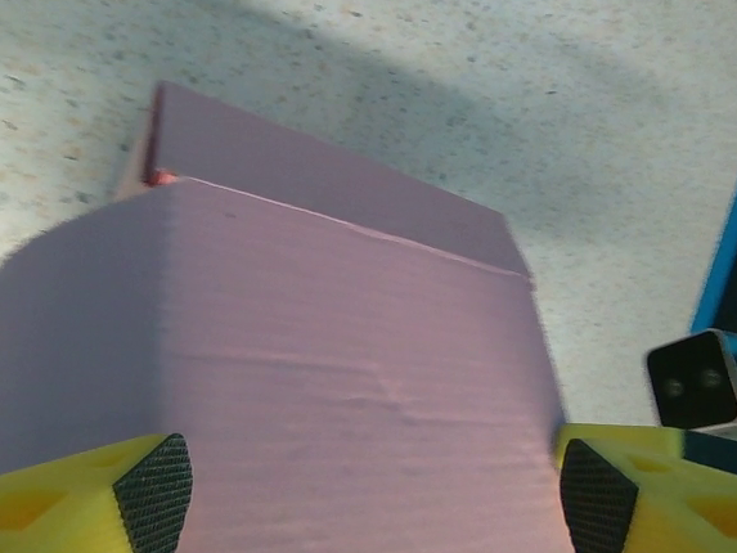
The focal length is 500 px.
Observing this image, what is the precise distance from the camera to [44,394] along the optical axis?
0.110 metres

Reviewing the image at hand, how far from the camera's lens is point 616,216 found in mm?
408

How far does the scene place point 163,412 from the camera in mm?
103

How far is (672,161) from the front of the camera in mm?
428

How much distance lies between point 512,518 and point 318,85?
0.202 m

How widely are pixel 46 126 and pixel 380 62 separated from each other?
15.5 cm

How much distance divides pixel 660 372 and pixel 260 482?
20.8cm

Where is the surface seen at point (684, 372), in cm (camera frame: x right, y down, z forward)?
(14.4, 4.4, 22.6)

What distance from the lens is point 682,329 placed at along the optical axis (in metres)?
0.532

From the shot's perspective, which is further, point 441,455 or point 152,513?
point 441,455

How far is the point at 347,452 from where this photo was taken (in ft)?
0.405

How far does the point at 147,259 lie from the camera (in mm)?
119

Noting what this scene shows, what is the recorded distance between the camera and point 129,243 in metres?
0.122

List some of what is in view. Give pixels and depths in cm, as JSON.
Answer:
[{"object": "paper box", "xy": [329, 356], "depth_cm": 13.1}]

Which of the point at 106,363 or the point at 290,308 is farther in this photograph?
the point at 290,308

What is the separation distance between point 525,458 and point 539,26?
265 millimetres

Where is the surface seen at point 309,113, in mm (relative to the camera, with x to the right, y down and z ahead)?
(-29, -79, 244)
